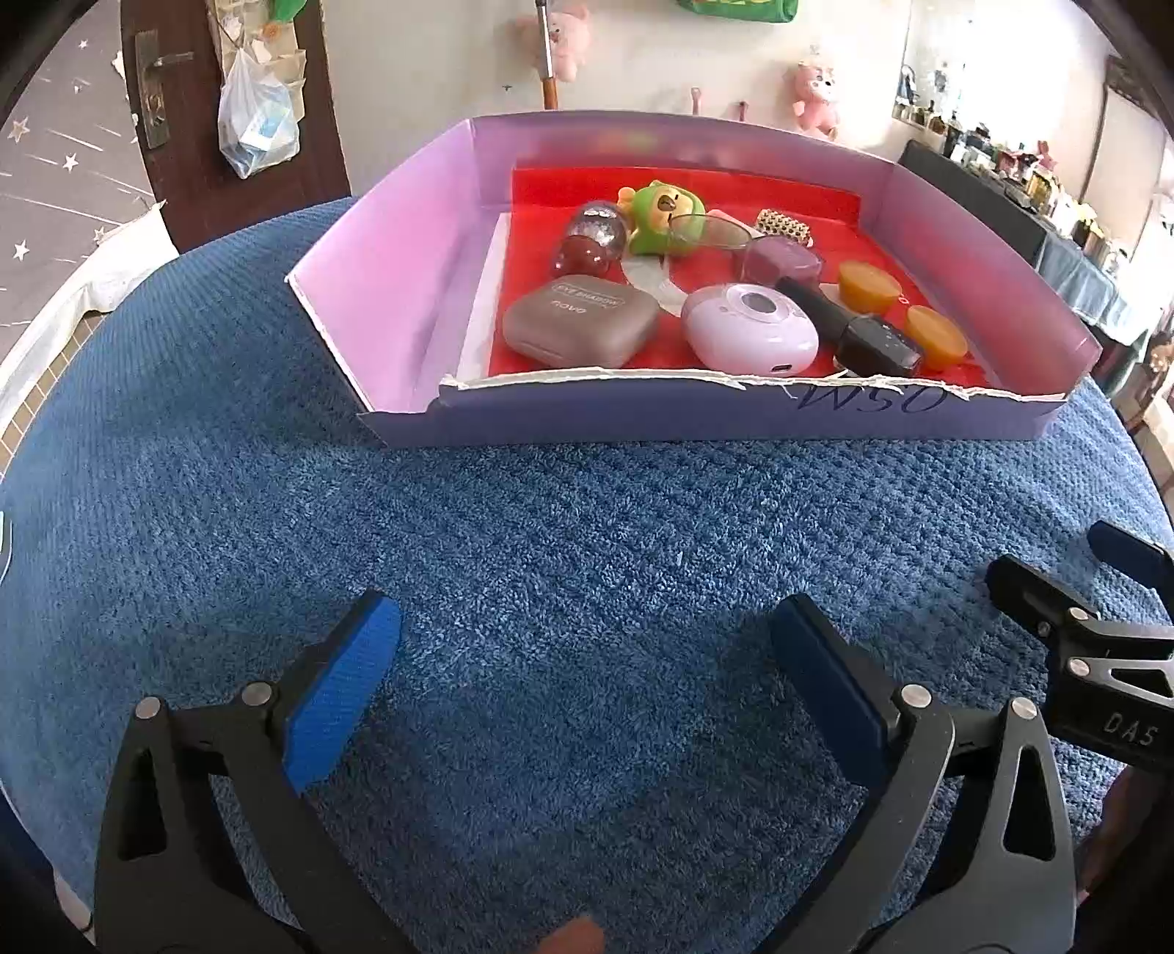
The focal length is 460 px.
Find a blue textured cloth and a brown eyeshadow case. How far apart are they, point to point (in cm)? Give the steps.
Blue textured cloth: pixel (585, 730), depth: about 9.3 cm
Brown eyeshadow case: pixel (580, 319), depth: about 14.7 cm
Gap in the image plane: about 11.1 cm
Depth gap = 14.7 - 9.3 = 5.4 cm
Straight-line distance = sqrt(gap in the image plane^2 + depth gap^2) = sqrt(11.1^2 + 5.4^2) = 12.3 cm
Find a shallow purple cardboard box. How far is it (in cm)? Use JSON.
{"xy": [397, 289], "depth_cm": 15.1}
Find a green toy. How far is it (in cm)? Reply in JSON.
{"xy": [658, 203], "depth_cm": 19.7}
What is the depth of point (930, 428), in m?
0.134
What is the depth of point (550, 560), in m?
0.120
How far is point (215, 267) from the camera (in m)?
0.267
